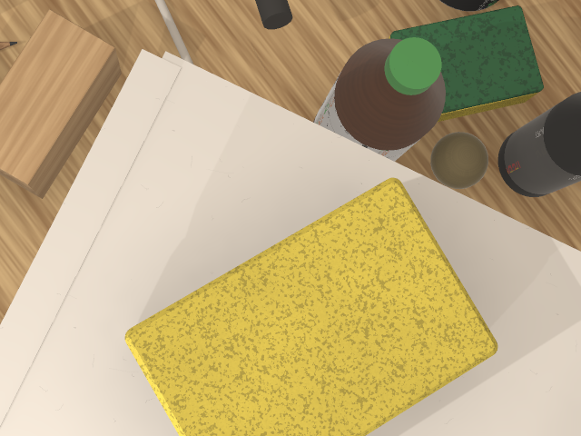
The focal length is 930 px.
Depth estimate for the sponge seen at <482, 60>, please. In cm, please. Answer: 69 cm
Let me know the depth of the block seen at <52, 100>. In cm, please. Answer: 62 cm
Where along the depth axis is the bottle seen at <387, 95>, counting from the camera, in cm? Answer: 54 cm
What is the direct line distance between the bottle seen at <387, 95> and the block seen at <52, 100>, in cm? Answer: 23 cm
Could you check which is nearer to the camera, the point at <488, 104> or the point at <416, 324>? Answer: The point at <416, 324>
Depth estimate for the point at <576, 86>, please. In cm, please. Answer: 74 cm
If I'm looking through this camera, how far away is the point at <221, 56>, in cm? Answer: 71 cm
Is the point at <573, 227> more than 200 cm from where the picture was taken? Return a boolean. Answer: False
